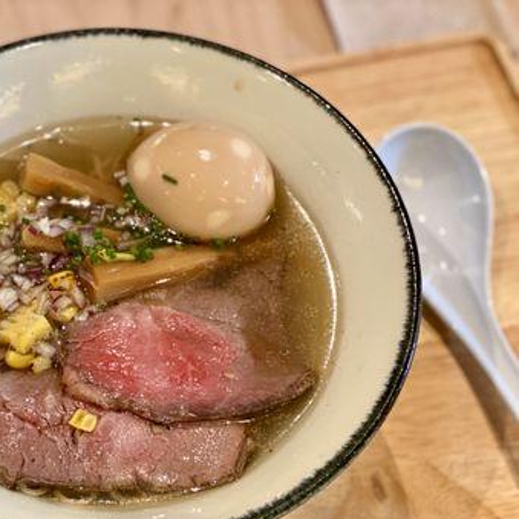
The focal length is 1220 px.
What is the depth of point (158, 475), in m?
0.381
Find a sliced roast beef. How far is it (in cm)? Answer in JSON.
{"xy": [65, 452], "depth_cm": 38.4}
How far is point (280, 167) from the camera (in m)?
0.439
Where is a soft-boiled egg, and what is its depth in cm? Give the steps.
Location: (204, 179)
Edge pixels: (129, 156), (273, 201)
Size in the image = √((273 − 129)² + (201 − 156)²) = 151 px
Real size ≈ 5.3 cm
Distance = focal length × real size ÷ size in the image = 1220 × 5.3 ÷ 151 = 42.8 cm
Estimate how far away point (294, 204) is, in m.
0.437
